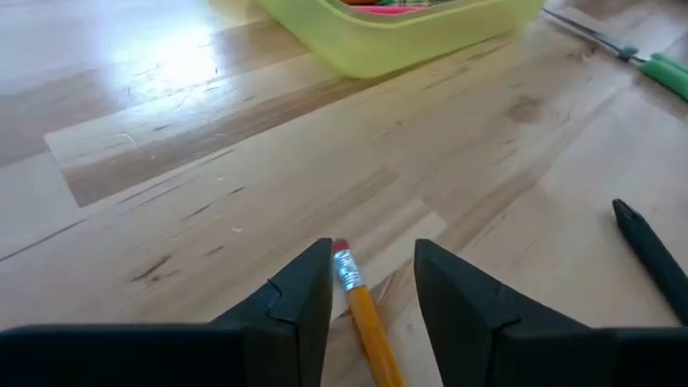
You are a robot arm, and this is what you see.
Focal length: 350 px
### the point at <493, 24> vs the orange pencil near <363, 313>, which is further away
Answer in a sentence.
The point at <493, 24> is deeper.

### the point at <575, 183> vs the point at <217, 271>, which is further away
Answer in a sentence.
The point at <575, 183> is deeper.

### the point at <211, 266> vs the point at <392, 149>, which is further away
Answer in a sentence.
The point at <392, 149> is deeper.

### Camera distance of the point at <274, 59>? [inches] Answer in a sentence.
It's about 8.2 inches away.

